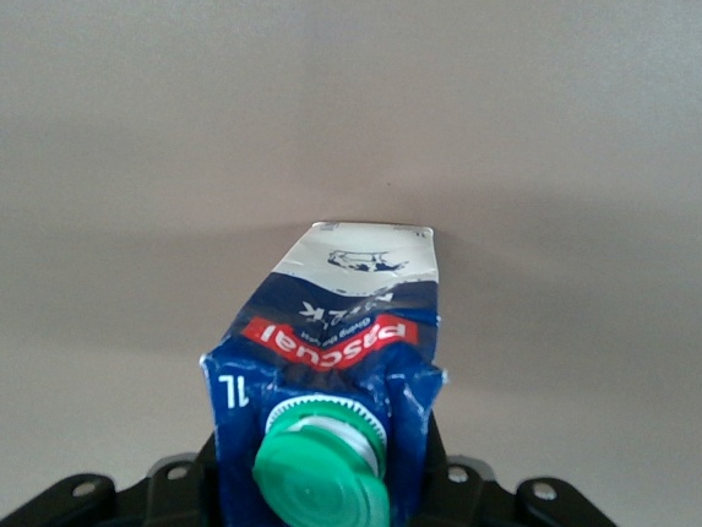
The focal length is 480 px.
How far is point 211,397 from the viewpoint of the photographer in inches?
4.43

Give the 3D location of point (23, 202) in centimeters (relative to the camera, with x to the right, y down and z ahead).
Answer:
(-20.2, -3.8, 29.7)

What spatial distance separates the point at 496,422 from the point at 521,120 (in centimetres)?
21.5

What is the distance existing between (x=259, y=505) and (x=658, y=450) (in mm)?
360

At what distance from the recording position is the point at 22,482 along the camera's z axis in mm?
379

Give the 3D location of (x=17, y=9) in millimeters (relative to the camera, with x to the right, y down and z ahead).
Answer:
(-178, -136, 257)

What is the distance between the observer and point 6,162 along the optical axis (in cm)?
28.8

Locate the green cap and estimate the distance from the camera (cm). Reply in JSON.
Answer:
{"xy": [321, 473], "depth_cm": 10.4}

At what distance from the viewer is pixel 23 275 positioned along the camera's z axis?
314 millimetres

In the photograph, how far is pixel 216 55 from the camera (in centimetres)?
26.3

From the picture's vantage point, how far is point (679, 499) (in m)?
0.370

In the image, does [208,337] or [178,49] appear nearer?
[178,49]

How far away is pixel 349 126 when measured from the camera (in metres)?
0.274

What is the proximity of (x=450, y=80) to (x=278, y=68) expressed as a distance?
0.096 m

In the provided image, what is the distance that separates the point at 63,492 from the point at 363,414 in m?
0.068

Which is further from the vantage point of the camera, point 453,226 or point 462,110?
point 453,226

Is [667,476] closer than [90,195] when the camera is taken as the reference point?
No

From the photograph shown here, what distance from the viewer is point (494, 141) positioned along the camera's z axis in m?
0.275

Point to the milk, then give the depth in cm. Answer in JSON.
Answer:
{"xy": [332, 369], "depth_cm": 12.2}
